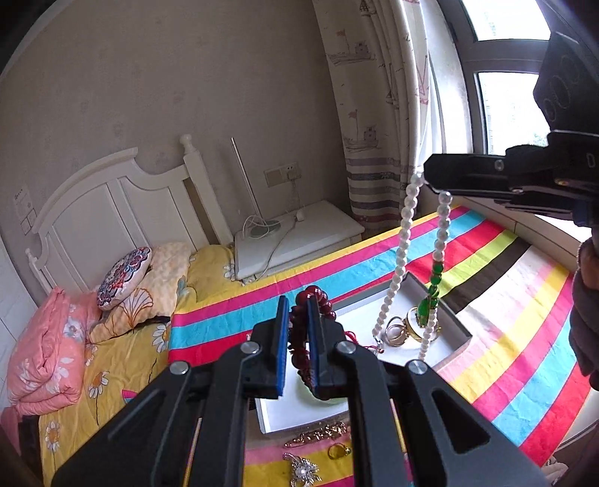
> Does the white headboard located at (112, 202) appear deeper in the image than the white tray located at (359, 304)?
Yes.
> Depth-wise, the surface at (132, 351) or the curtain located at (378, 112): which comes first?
surface at (132, 351)
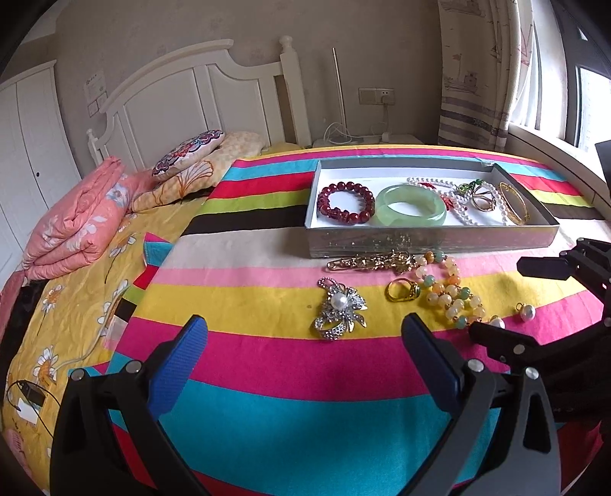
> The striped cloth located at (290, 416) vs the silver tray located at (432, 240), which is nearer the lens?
striped cloth
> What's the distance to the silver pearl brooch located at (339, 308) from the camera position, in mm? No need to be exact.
156
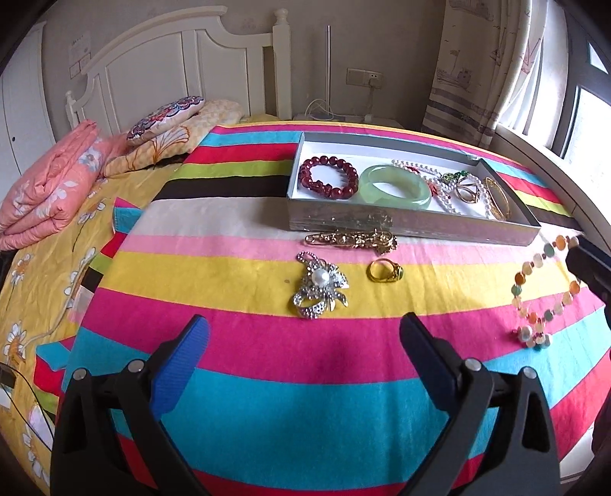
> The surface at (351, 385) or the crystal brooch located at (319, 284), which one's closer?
surface at (351, 385)
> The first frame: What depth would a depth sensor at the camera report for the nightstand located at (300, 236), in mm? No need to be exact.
933
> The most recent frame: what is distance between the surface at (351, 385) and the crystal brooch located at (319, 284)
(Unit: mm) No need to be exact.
67
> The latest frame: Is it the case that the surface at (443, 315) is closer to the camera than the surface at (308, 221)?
Yes.
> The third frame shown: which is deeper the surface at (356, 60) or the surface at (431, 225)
surface at (356, 60)
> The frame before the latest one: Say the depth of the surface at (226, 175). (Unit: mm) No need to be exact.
416
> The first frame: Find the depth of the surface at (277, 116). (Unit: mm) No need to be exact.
981
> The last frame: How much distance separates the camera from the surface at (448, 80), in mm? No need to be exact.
597
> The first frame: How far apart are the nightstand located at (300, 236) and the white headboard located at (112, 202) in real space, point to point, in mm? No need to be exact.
970
